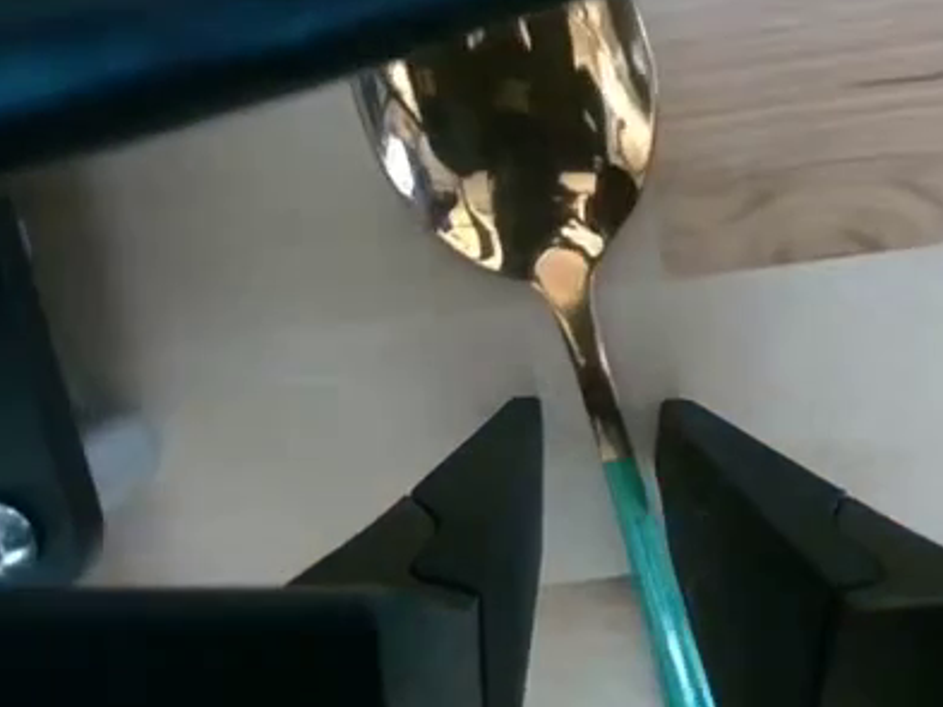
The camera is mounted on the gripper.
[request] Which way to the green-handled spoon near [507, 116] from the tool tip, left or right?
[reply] Left
